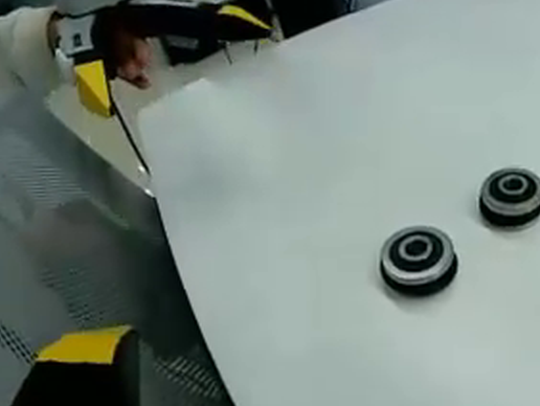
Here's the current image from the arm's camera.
* **depth reading for the spot at pixel (531, 110) (inches):** 11.8
* **3D dist the spot at pixel (531, 110) to the spot at pixel (479, 98) (inches):** 2.2
* **the spot at pixel (165, 186) observed depth (inches):** 16.5
* **depth at the spot at pixel (500, 292) (inches):** 7.6
* **nearer to lens (the spot at pixel (475, 152) / the spot at pixel (362, 131)):** spot at pixel (475, 152)
